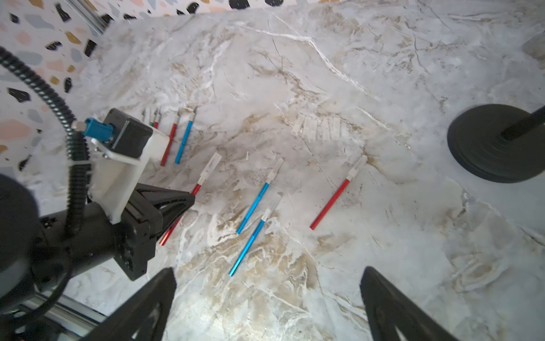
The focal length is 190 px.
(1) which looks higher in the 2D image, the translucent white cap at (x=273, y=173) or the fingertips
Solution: The translucent white cap at (x=273, y=173).
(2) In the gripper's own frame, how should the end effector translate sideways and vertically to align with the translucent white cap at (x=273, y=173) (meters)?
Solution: Right by 0.006 meters, down by 0.069 meters.
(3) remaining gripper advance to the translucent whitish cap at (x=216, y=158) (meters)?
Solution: 0.289 meters.
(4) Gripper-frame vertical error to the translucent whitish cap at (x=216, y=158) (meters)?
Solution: Down by 0.064 meters.
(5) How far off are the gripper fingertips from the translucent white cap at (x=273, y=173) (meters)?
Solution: 0.247 meters.
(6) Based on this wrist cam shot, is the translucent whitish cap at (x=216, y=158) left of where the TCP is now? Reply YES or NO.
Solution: YES.
